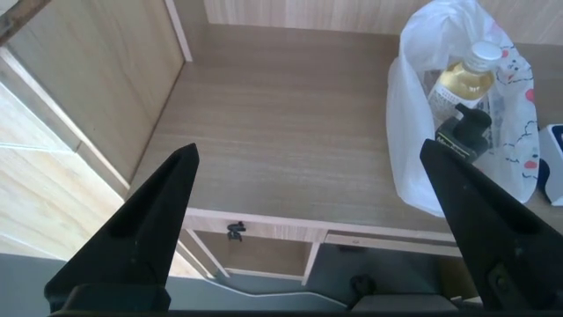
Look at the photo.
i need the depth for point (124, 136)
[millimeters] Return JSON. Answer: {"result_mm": 414}
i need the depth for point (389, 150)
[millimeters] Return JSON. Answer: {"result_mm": 454}
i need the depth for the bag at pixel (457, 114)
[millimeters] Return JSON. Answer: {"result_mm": 393}
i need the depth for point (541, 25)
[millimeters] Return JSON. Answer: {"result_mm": 599}
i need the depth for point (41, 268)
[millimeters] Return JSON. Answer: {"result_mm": 1032}
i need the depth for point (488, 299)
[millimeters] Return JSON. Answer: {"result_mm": 89}
